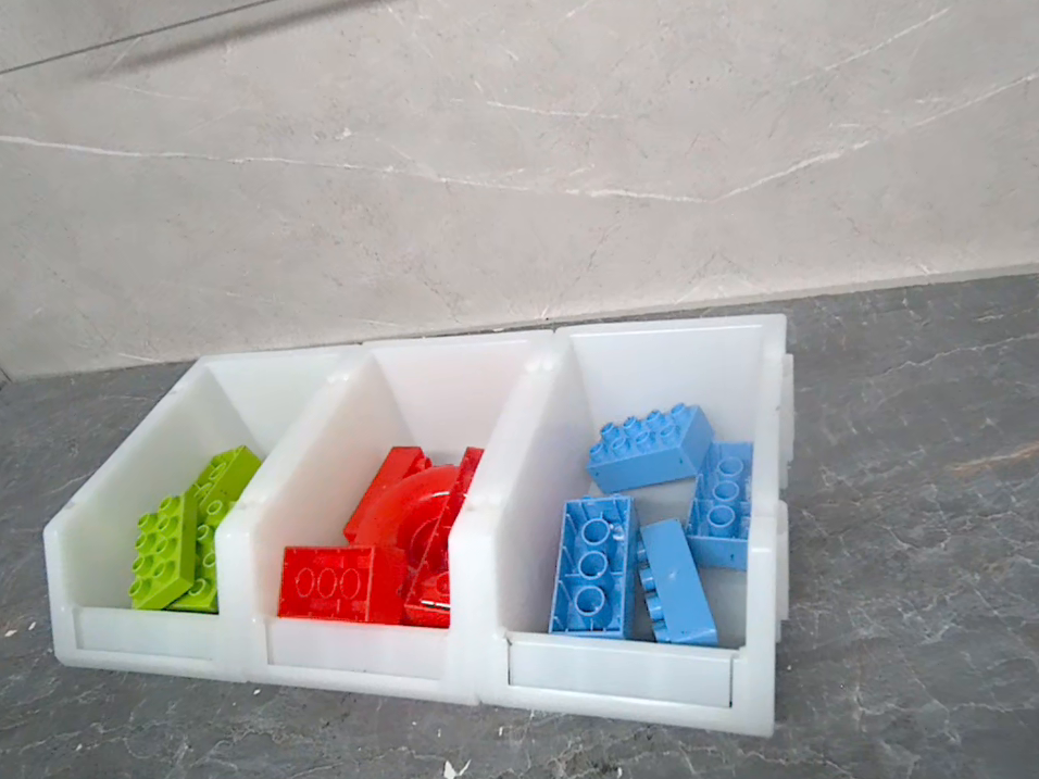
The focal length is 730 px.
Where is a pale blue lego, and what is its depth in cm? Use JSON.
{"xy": [648, 450], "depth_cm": 36.8}
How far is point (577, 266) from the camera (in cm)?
55.9
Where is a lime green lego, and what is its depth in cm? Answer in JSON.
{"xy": [162, 568], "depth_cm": 37.6}
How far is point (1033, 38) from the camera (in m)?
0.417
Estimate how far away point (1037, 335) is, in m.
0.422
